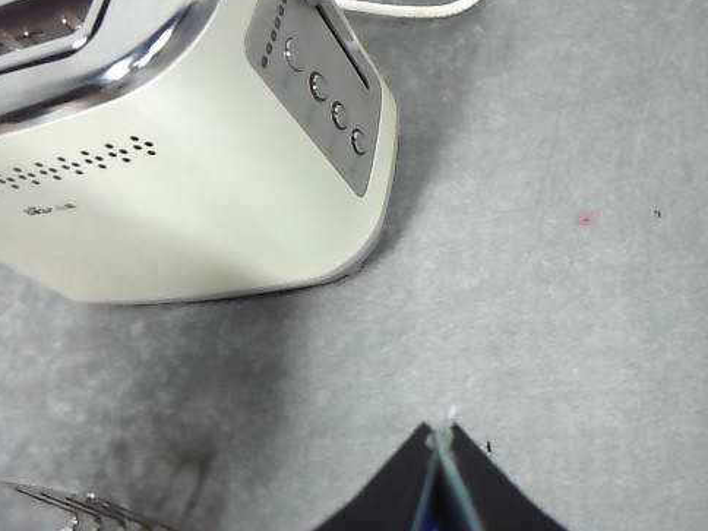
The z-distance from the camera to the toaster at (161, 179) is 11.3 in.
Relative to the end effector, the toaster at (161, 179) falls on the left.
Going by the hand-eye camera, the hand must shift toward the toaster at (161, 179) up.
